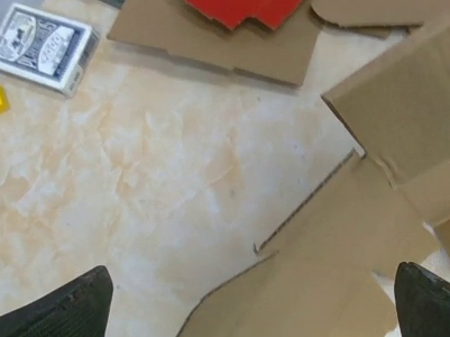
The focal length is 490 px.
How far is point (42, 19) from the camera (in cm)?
44.6
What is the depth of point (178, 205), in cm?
41.1
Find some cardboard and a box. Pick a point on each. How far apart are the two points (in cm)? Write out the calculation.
Cardboard: at (159, 24), depth ~ 42.2 cm
Box: at (40, 48), depth ~ 44.0 cm
Offset in the image plane ~ 11.3 cm
Depth offset = 44.0 - 42.2 = 1.8 cm
Distance = sqrt(offset in the image plane**2 + depth offset**2) = sqrt(11.3**2 + 1.8**2) = 11.4 cm
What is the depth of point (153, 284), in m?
0.399
